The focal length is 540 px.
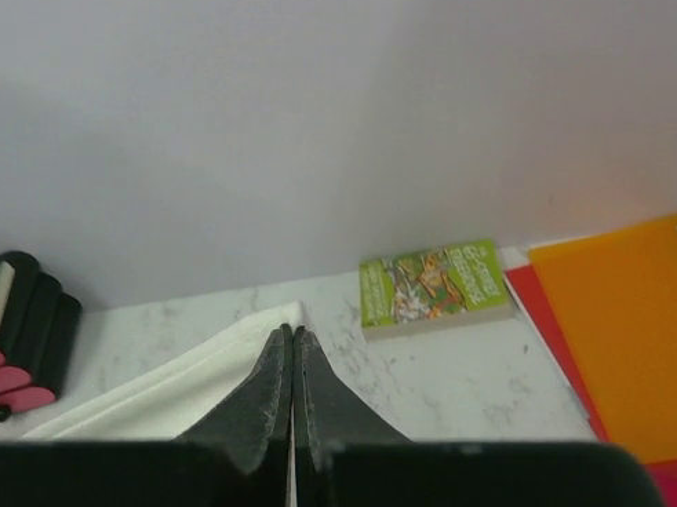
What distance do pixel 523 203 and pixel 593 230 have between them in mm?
118

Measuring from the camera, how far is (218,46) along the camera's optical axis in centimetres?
59.7

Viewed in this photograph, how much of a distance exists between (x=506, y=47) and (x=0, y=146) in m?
0.654

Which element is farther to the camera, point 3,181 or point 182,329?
point 182,329

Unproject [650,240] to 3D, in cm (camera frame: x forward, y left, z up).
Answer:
(72.8, -40.5, 1.7)

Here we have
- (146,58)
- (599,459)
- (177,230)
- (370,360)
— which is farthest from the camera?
(177,230)

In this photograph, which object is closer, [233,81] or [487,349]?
[233,81]

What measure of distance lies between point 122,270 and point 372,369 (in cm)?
45.7

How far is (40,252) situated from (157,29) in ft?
1.543

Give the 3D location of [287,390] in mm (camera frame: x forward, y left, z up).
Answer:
(100, 10, -26)

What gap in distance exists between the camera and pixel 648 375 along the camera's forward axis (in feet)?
1.998

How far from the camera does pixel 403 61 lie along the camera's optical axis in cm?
60.4

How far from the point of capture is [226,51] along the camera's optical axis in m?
0.601

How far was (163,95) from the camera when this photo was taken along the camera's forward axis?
0.643 meters

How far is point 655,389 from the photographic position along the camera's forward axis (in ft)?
1.957

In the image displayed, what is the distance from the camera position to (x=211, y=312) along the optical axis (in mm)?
886

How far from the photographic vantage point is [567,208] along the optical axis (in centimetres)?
75.1

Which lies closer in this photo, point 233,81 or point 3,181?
point 233,81

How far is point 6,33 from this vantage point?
1.933ft

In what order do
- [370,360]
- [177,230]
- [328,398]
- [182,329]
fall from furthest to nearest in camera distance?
[182,329] > [177,230] > [370,360] > [328,398]

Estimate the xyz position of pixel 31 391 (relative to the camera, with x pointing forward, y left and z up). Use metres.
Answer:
(0.810, 0.486, -0.219)

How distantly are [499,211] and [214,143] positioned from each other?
1.302 feet

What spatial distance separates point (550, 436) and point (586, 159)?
0.338 metres
